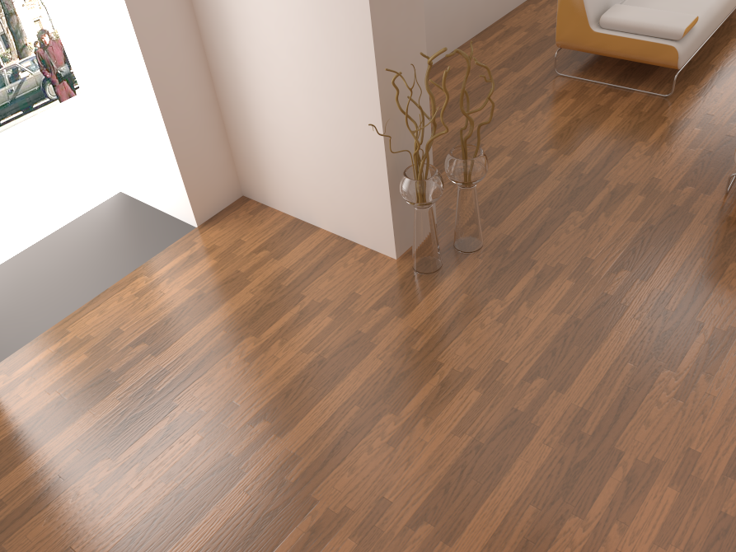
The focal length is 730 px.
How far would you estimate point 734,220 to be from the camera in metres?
3.60

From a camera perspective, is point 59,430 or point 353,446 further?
point 59,430

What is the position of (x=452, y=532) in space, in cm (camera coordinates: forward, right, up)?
(250, 29, -88)

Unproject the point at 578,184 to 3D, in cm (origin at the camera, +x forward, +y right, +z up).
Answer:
(398, 115, 50)

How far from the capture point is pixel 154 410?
307 cm

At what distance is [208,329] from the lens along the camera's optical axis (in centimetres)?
342

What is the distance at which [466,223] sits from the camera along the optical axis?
139 inches

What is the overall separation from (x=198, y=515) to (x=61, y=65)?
3.96 m

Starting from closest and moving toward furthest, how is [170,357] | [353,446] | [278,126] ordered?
[353,446] → [170,357] → [278,126]

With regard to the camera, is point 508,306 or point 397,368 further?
point 508,306

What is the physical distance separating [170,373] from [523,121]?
2.66 metres

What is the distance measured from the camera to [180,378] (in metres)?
3.19

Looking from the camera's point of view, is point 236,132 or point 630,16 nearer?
point 236,132

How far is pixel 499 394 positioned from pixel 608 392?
1.41 ft

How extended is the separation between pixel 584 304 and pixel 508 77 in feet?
7.59

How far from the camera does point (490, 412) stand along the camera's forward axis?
2.87 metres

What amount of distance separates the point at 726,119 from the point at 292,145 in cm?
261

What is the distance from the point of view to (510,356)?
10.1 ft

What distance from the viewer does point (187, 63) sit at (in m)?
3.63

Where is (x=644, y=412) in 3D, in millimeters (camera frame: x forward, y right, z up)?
(2792, 1064, -524)

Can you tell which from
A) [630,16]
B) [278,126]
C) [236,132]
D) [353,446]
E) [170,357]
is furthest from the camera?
[630,16]

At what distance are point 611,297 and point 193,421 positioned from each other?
1904mm

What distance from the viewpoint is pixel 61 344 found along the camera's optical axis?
344 cm
